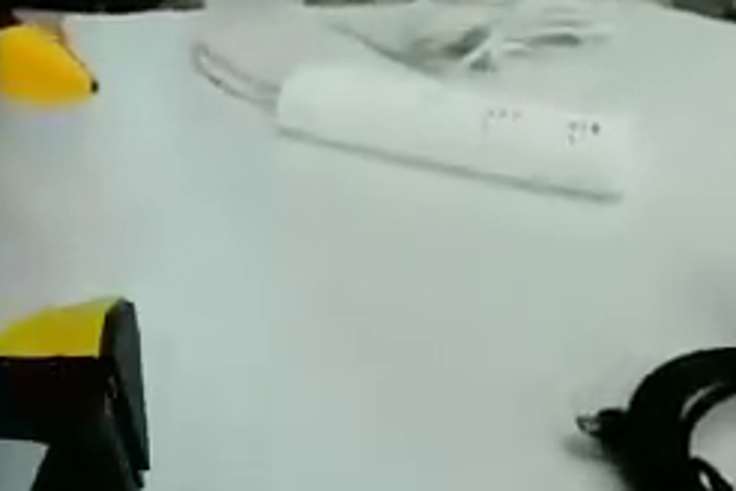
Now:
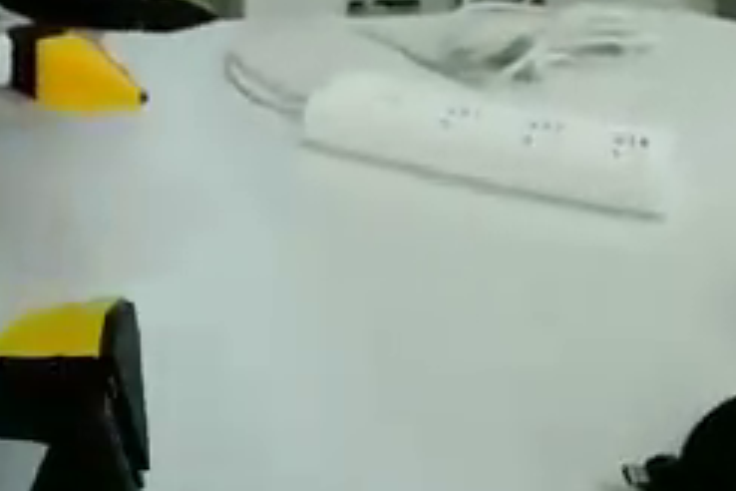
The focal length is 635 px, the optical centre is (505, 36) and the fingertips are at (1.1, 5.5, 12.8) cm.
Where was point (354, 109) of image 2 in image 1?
[324, 98]
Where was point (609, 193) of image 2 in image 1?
[566, 176]
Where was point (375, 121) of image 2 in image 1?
[344, 110]
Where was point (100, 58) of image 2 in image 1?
[57, 50]
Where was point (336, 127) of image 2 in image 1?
[307, 116]
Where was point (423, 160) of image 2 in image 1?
[390, 147]
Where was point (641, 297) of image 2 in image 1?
[595, 272]
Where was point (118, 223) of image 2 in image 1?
[88, 215]
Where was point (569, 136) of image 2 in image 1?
[526, 123]
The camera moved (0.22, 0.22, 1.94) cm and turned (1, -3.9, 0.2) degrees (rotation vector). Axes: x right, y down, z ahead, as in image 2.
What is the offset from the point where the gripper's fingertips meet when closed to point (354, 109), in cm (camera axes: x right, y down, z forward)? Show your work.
Match in image 1: (324, 98)
Lens distortion: too large to triangulate
Depth by eye ≈ 34.4 cm
Right of the camera ≈ -8.4 cm
Down from the camera ≈ 4.0 cm
From the fingertips = (right, down, depth) - fingertips = (-8.4, 4.0, 34.4) - (1.1, 5.5, 12.8) = (-9.5, -1.5, 21.6) cm
Between the fingers? no
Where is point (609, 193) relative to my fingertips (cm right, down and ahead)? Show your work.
Match in image 1: (566, 176)
Lens distortion: small
Without the rotation = (566, 176) rotated by (-1, 3.9, -0.2) degrees = (611, 189)
Disparity in y = 189 - 193 = -4 px, too small to triangulate
Depth by eye ≈ 29.6 cm
Right of the camera ≈ 5.0 cm
Down from the camera ≈ 7.5 cm
From the fingertips = (right, down, depth) - fingertips = (5.0, 7.5, 29.6) - (1.1, 5.5, 12.8) = (3.9, 2.0, 16.8) cm
Between the fingers? no
